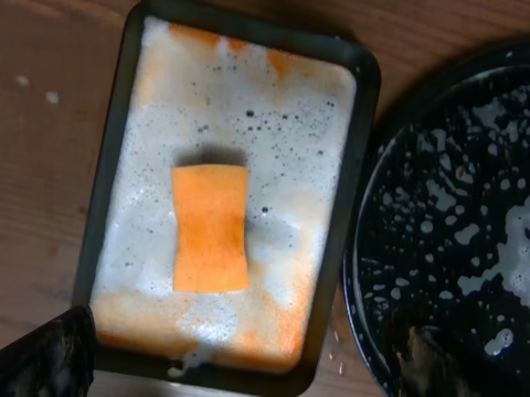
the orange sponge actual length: 9.5 cm
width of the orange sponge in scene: 5.1 cm
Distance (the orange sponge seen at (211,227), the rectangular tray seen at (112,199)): 8.2 cm
